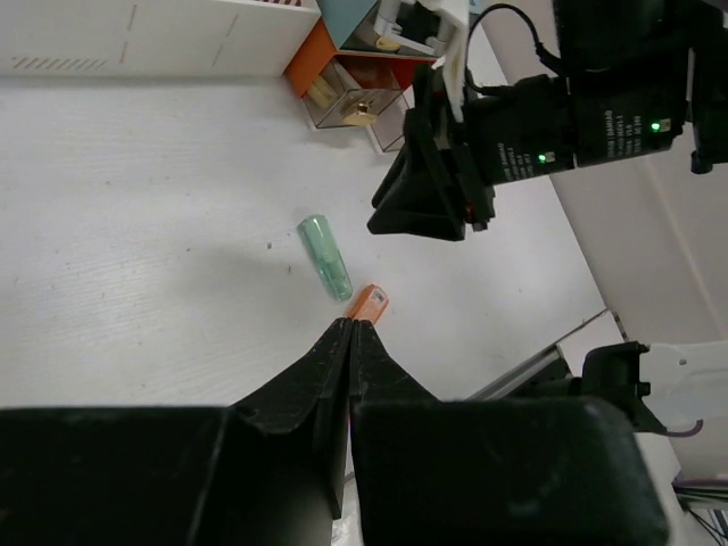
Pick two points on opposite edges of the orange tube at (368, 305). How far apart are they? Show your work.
Real span ≈ 3.0 cm
Edges: (356, 297), (381, 314)
Apparent span = √((381 − 356)² + (314 − 297)²) = 30 px
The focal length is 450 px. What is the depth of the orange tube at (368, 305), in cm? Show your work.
Distance = focal length × real span ÷ apparent span = 450 × 3.0 ÷ 30 = 45.0 cm
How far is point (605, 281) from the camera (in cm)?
74.5
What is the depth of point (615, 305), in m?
0.741
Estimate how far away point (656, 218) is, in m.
0.675
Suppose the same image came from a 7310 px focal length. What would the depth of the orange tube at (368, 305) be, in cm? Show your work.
Distance = focal length × real span ÷ apparent span = 7310 × 3.0 ÷ 30 = 731.0 cm
